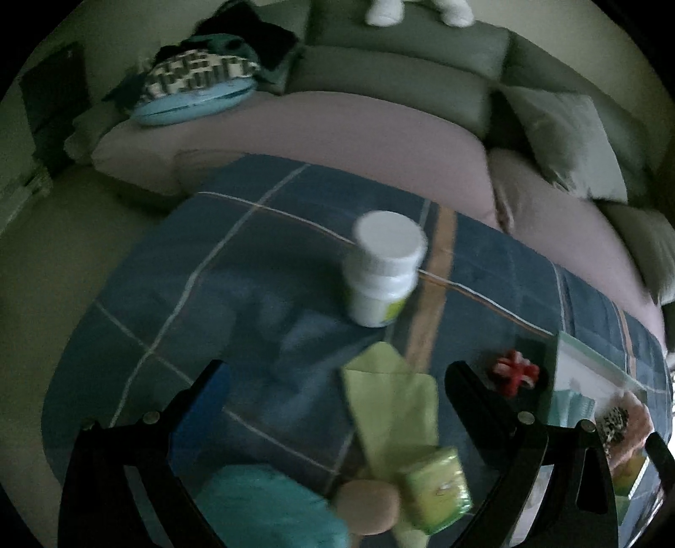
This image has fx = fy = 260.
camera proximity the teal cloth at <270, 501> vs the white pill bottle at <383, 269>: the teal cloth
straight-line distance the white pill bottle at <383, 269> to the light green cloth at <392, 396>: 0.107 m
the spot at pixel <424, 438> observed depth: 0.179 m
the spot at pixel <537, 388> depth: 0.197 m
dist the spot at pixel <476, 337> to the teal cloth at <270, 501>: 0.227 m
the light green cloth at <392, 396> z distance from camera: 0.199 m
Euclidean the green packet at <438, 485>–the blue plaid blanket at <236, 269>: 0.265 m
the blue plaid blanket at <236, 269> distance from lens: 0.251 m
